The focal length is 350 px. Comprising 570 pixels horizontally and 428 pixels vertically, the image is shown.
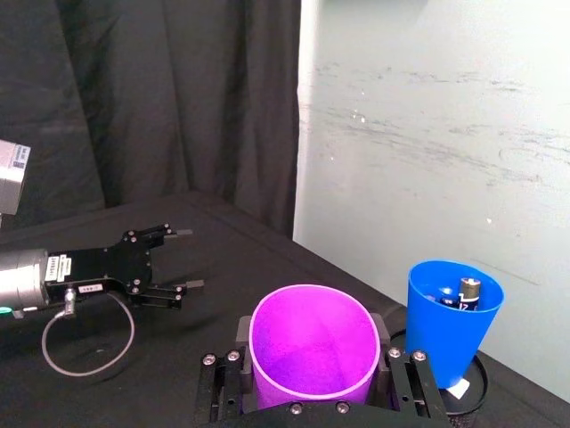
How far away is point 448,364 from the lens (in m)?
0.248

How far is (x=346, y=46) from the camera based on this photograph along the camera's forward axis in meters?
0.800

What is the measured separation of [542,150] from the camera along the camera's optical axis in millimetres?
571

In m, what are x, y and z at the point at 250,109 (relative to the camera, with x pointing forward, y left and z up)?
(0.889, 0.085, 0.267)

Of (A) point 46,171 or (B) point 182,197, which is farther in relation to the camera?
(B) point 182,197

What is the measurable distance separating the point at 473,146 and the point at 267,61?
0.502 meters

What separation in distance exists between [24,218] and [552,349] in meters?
1.047

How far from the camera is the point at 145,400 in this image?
357 mm

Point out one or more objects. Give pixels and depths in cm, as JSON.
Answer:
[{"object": "bright blue tapered plastic tumbler", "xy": [451, 326], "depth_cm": 22.9}]

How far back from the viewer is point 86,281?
1.146 feet

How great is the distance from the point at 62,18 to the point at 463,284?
2.468ft

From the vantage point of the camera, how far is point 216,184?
0.931 meters

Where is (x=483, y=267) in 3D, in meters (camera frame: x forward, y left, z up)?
(0.697, -0.398, -0.105)

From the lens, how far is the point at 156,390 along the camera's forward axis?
369 mm

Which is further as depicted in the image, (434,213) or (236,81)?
(236,81)

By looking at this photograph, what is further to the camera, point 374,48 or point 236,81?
point 236,81

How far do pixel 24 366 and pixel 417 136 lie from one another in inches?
29.26

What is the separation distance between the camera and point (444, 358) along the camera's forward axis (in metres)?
0.245
